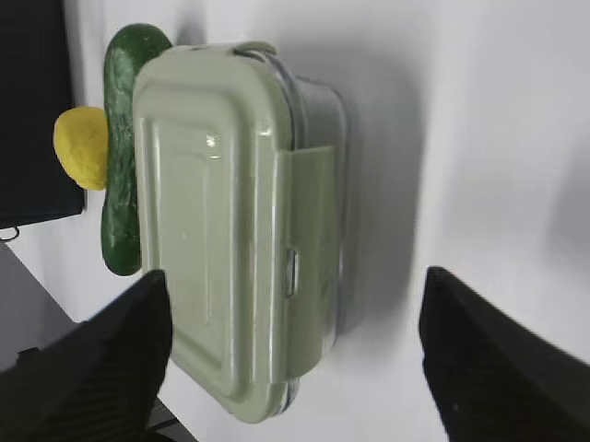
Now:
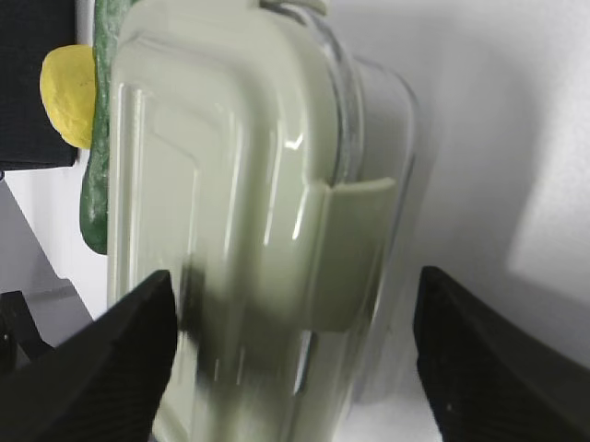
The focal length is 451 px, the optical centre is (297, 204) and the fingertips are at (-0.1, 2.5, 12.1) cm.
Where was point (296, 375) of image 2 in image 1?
[287, 280]
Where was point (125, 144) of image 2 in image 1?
[149, 159]
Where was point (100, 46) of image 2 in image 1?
[111, 101]
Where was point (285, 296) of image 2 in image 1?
[271, 232]
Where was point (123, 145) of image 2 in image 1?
[147, 161]
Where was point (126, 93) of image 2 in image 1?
[146, 124]
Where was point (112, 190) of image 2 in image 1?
[140, 198]
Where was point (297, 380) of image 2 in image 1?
[289, 284]
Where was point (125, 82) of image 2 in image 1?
[145, 116]
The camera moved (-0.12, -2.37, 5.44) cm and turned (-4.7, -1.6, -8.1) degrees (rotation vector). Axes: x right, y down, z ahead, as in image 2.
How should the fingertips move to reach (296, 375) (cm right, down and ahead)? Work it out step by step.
Same point in image 1: (287, 280)
Lens distortion: small
Without the rotation = (287, 280) rotated by (4.7, 1.6, 8.1) degrees = (292, 241)
Parallax in y = 241 - 375 = -134 px
Pixels from centre = 241 - 204 = 37 px
Depth = (focal length * move down - pixels from centre * move ahead) / parallax = (451 * (-2.37) - 37 * 5.44) / (-134) = (-1068.87 - 201.28) / (-134) = -1270.15 / (-134) = 9.5 cm
Right of the camera = (x - centre x) * depth / focal length = (296 - 297) * 9.5 / 451 = 0.0 cm
Down from the camera = (y - centre y) * depth / focal length = (375 - 204) * 9.5 / 451 = 3.6 cm
From the fingertips = (right, down, depth) - fingertips = (0.0, 3.6, 9.5) - (-0.1, 2.5, 12.1) = (0.1, 1.1, -2.6) cm
Would the fingertips close on that exact spot? maybe
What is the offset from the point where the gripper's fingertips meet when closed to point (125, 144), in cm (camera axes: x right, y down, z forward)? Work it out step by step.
Same point in image 1: (149, 159)
Lens distortion: small
Without the rotation = (149, 159) rotated by (4.7, 1.6, 8.1) degrees = (171, 102)
Parallax in x = 171 - 125 = 46 px
Pixels from centre = 171 - 297 = -126 px
Depth = (focal length * move right - pixels from centre * move ahead) / parallax = (451 * (-0.12) - (-126) * 5.44) / 46 = (-54.12 - (-685.44)) / 46 = 631.32 / 46 = 13.7 cm
Right of the camera = (x - centre x) * depth / focal length = (125 - 297) * 13.7 / 451 = -5.2 cm
Down from the camera = (y - centre y) * depth / focal length = (144 - 204) * 13.7 / 451 = -1.8 cm
From the fingertips = (right, down, depth) - fingertips = (-5.2, -1.8, 13.7) - (-0.1, 2.5, 12.1) = (-5.1, -4.3, 1.6) cm
Would the fingertips close on that exact spot? no
